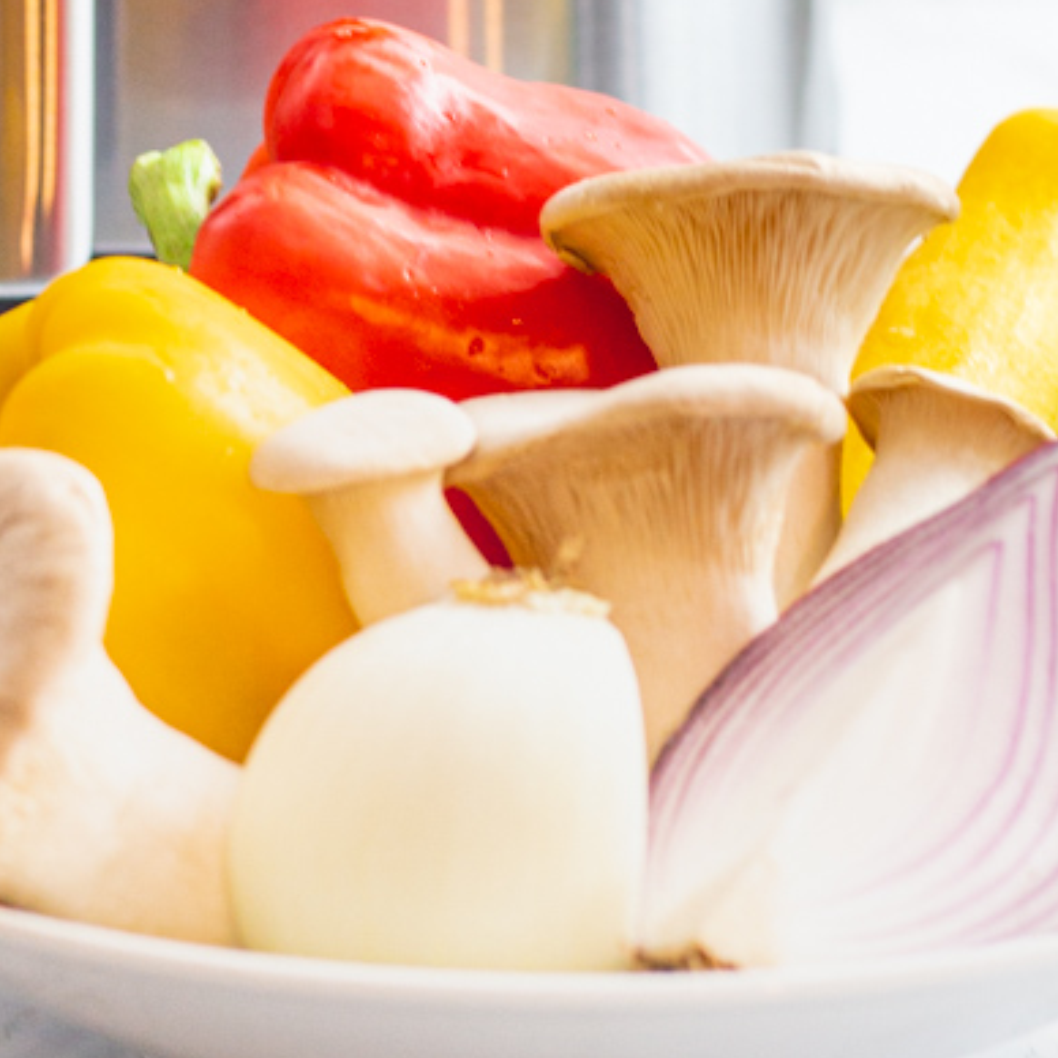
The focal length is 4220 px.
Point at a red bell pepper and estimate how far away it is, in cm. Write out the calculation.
Position in the image: (426, 219)
Opposite edges: (249, 164), (628, 309)
Size in pixels = √((628 - 249)² + (309 - 164)²) = 406 px
Actual size ≈ 6.9 cm
Distance from the camera = focal length · actual size / size in pixels = 4220 · 6.9 / 406 = 71.7 cm
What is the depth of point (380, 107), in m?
0.732
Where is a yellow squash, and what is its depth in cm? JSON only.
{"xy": [1029, 265], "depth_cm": 72.0}
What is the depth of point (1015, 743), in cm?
57.0
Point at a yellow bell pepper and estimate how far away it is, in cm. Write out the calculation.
Position in the image: (162, 475)
Opposite edges: (50, 287), (290, 683)
Size in pixels = √((290 - 50)² + (683 - 287)²) = 463 px
Actual size ≈ 7.0 cm
Distance from the camera = focal length · actual size / size in pixels = 4220 · 7.0 / 463 = 63.8 cm
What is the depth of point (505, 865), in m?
0.557
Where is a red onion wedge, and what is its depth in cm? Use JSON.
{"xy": [931, 743], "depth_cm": 56.9}
